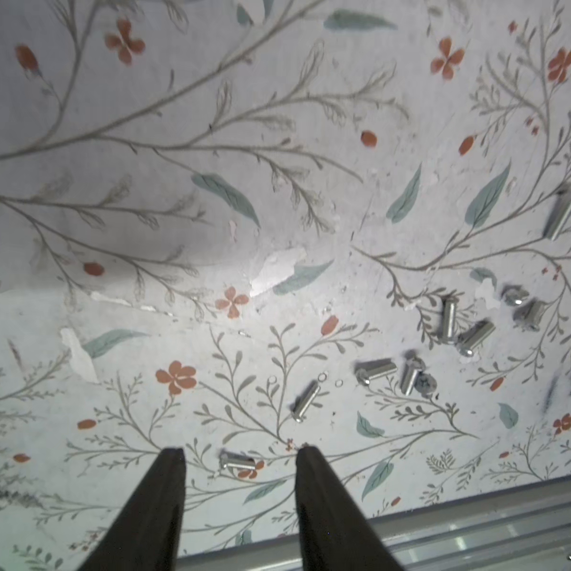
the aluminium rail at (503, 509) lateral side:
right
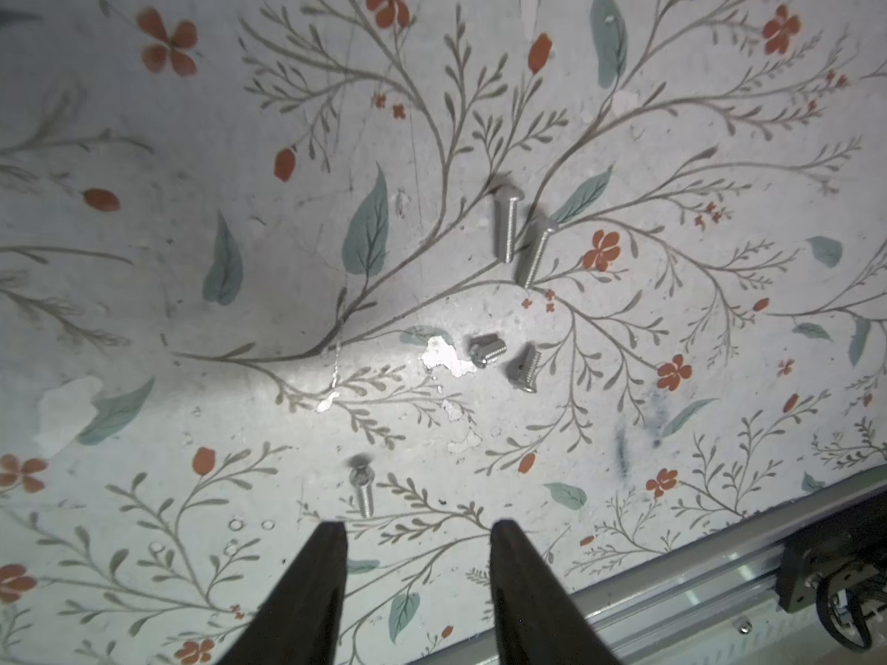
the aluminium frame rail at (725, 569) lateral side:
right
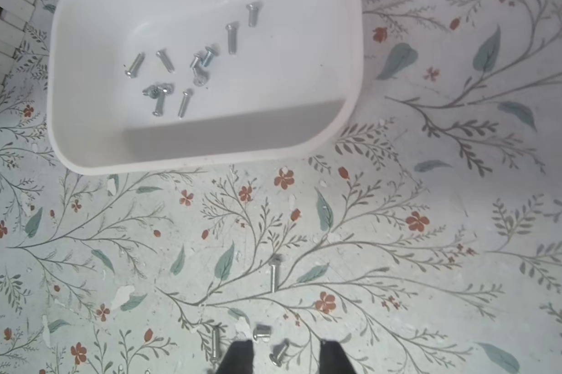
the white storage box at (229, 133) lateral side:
left
